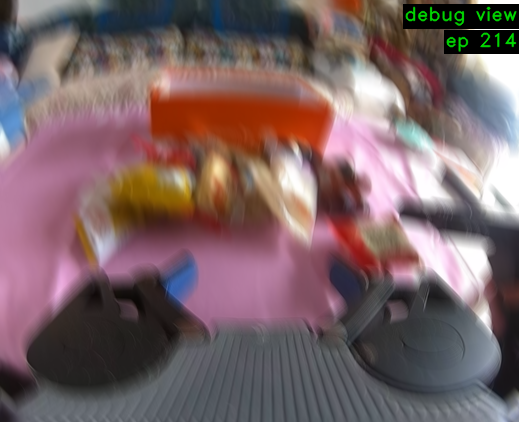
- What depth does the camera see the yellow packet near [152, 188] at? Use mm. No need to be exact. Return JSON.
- {"result_mm": 203}
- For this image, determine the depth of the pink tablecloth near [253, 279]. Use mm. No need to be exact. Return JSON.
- {"result_mm": 219}
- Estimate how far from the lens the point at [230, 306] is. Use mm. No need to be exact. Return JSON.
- {"result_mm": 193}
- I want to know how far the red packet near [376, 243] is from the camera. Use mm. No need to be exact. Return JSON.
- {"result_mm": 236}
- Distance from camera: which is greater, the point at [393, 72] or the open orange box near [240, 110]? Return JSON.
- {"result": "point at [393, 72]"}
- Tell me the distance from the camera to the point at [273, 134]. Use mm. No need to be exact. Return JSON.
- {"result_mm": 368}
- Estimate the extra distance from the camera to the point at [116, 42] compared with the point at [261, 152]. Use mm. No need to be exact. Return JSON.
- {"result_mm": 615}
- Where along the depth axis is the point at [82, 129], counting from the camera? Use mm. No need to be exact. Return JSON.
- {"result_mm": 395}
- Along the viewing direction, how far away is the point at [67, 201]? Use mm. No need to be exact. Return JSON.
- {"result_mm": 241}
